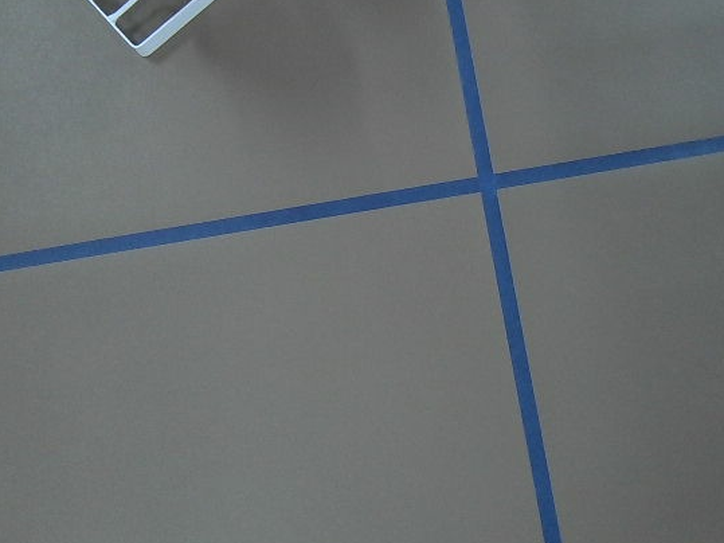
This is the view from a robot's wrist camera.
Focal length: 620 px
Along the camera's viewing axis, point (567, 125) is 389 mm out.
In this image, the depth of point (340, 507) is roughly 387 mm.
The image puts point (233, 106) at a depth of 406 mm.
The estimated depth of point (707, 424) from the camera is 374 mm.
